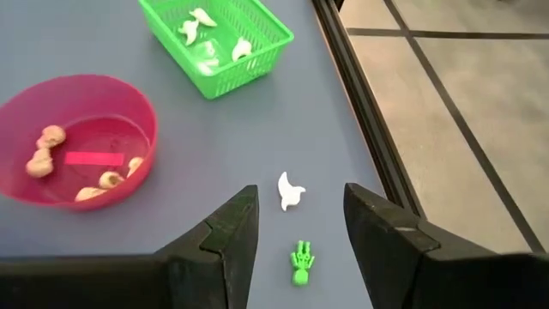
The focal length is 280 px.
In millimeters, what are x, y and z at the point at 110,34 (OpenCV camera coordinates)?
(-193, -143, 330)

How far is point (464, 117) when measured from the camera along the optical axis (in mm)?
1538

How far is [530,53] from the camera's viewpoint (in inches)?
79.32

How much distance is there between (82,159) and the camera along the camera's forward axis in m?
0.245

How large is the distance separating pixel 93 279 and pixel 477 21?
2792mm

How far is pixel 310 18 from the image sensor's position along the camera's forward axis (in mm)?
412

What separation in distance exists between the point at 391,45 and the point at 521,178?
1.015m

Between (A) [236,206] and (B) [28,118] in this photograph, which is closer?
(A) [236,206]

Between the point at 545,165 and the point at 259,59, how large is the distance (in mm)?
1910

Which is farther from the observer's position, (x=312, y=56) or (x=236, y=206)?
(x=312, y=56)

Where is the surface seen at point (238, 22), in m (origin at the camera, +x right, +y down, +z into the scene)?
(-0.041, -0.163, 0.343)

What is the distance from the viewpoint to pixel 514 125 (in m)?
1.590

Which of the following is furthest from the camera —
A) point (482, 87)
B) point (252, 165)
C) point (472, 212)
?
point (482, 87)

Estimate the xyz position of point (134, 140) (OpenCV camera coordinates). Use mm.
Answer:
(-131, -13, 264)

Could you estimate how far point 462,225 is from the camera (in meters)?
1.202

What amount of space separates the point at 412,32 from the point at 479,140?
33.64 inches

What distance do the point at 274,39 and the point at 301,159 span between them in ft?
0.456

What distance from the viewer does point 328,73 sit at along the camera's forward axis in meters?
0.361

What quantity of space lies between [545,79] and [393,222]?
2625 mm

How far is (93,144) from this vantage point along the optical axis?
0.837 ft

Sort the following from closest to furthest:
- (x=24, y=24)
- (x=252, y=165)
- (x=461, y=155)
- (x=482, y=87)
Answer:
1. (x=252, y=165)
2. (x=24, y=24)
3. (x=461, y=155)
4. (x=482, y=87)

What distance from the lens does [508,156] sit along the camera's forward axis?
1.459m

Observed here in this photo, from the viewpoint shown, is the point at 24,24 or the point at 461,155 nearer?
the point at 24,24
